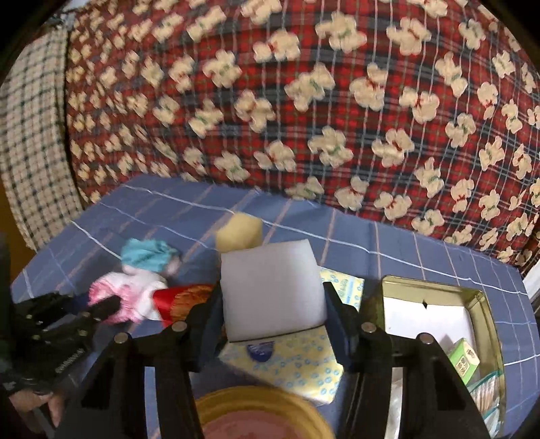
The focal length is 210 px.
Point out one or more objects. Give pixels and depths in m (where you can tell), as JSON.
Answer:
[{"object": "open gold tin", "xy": [479, 304]}, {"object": "white foam block", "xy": [271, 290], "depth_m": 0.109}]

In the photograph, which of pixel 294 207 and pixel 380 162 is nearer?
pixel 380 162

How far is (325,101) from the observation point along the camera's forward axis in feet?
0.884

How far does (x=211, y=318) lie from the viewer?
0.283 feet

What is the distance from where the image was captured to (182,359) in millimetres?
58

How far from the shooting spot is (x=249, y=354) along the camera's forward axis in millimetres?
135

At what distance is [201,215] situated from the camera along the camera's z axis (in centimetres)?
35.4

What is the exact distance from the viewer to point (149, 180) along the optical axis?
1.536 feet

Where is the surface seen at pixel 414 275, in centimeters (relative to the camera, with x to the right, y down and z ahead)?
(22.8, 6.9, 27.1)

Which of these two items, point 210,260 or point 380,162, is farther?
point 380,162

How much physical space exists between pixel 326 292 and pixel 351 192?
1.021ft

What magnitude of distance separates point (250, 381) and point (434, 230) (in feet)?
1.446

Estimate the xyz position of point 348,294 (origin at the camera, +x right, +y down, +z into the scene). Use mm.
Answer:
(71, 58, 178)

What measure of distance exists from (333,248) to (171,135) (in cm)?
40.8

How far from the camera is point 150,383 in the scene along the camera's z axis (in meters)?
0.137

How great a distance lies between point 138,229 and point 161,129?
0.240 metres

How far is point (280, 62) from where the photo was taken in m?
0.243
